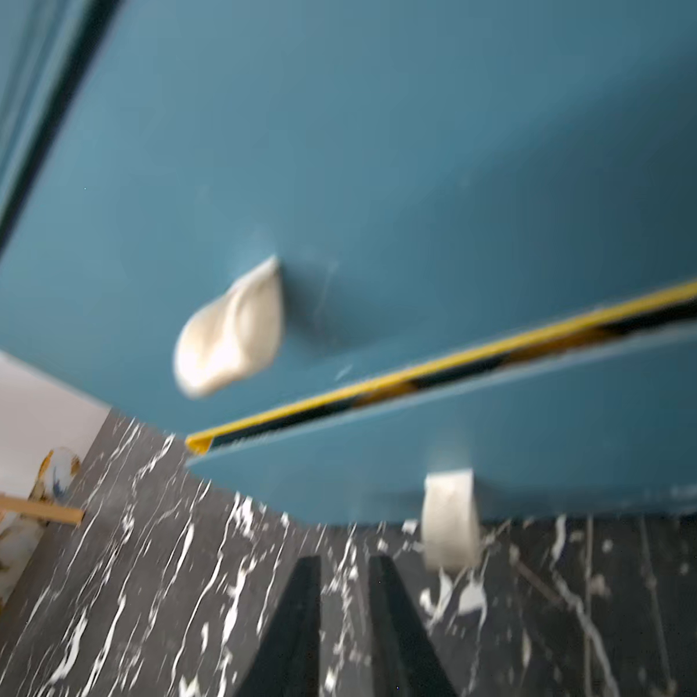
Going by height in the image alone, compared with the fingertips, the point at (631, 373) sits higher.
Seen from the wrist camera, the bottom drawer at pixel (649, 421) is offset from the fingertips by 2 inches to the right.
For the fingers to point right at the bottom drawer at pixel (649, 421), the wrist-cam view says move up.
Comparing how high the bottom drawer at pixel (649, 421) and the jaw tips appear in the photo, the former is higher.
